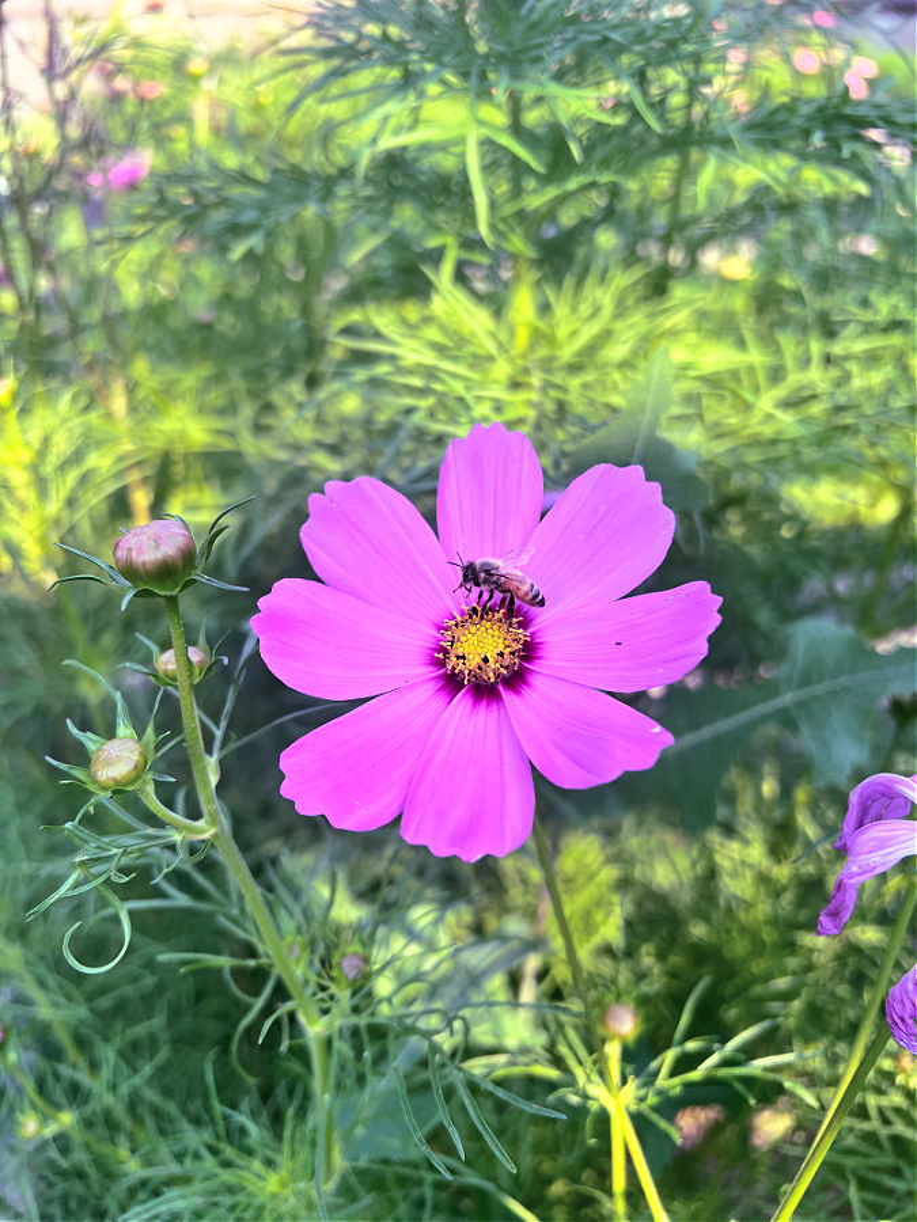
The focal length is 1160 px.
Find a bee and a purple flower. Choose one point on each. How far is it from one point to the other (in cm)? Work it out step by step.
Bee: pixel (500, 579), depth: about 17.1 cm
Purple flower: pixel (480, 644), depth: about 16.8 cm
Difference in the image plane: about 1.0 cm
Depth difference = 17.1 - 16.8 = 0.3 cm
Distance = sqrt(difference in the image plane^2 + depth difference^2) = sqrt(1.0^2 + 0.3^2) = 1.0 cm
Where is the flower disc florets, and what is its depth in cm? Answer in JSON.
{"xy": [482, 644], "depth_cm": 16.9}
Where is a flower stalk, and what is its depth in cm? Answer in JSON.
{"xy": [252, 892], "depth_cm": 14.4}
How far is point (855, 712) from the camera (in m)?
0.215
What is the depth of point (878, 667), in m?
0.217
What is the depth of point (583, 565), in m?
0.165
